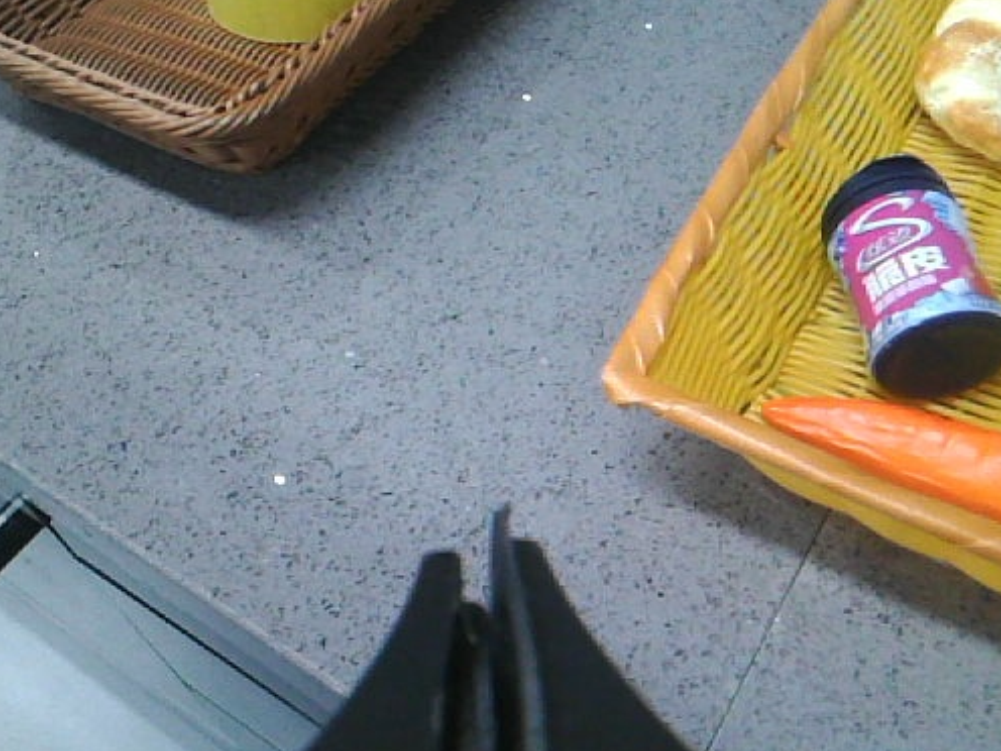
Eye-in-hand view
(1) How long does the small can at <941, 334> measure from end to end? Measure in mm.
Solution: 87 mm
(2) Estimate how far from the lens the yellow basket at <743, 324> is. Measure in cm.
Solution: 35.8 cm
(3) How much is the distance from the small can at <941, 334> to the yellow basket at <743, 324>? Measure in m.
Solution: 0.064 m
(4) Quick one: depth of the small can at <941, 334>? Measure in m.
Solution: 0.330 m
